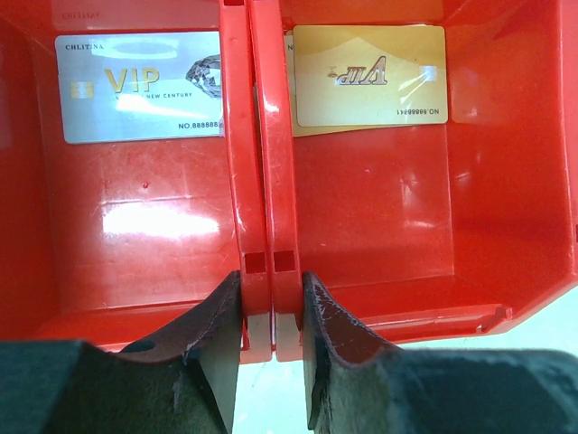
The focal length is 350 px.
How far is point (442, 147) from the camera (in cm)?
20.4
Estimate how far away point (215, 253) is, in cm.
19.4
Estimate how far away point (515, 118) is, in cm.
15.7
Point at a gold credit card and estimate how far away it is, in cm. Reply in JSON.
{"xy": [359, 74], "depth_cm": 19.1}
